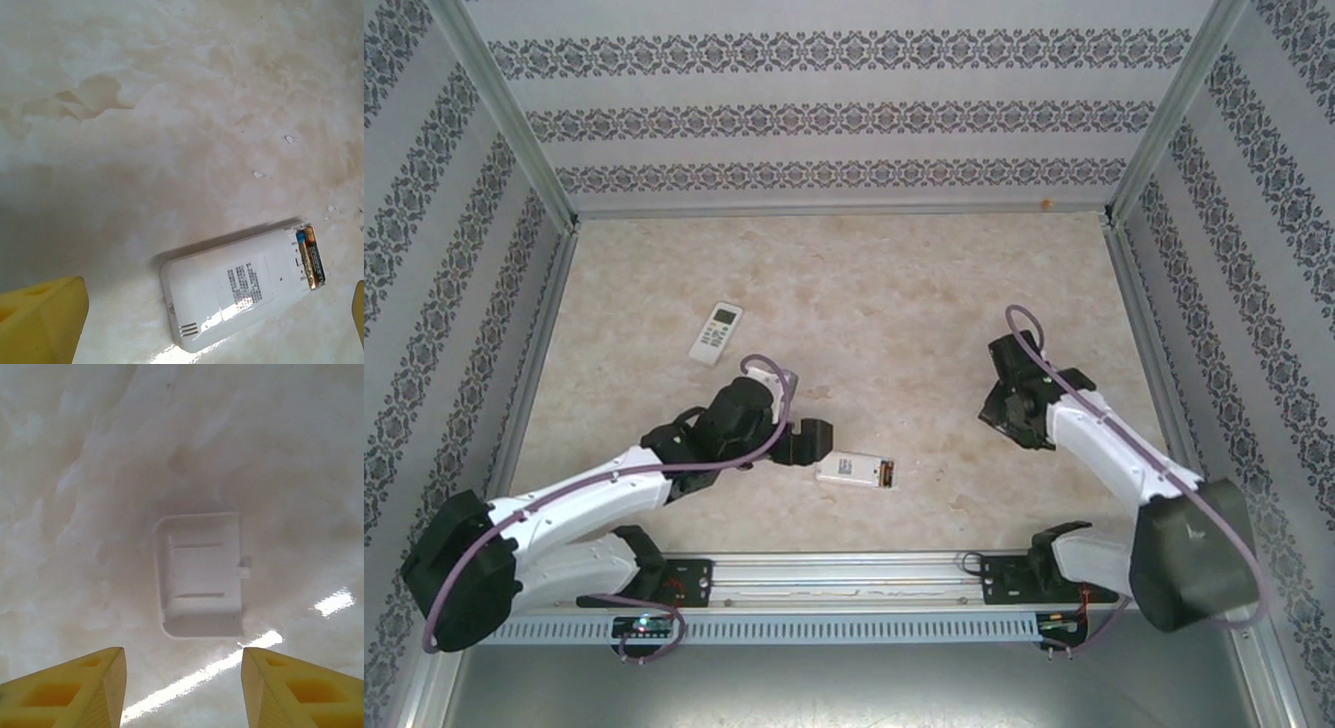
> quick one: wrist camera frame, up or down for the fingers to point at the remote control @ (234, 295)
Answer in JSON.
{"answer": "down"}
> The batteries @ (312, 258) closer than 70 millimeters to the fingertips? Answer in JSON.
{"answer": false}
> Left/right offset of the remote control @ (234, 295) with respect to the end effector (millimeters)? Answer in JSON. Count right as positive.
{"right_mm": 9}
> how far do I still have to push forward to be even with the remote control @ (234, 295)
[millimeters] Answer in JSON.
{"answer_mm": 67}
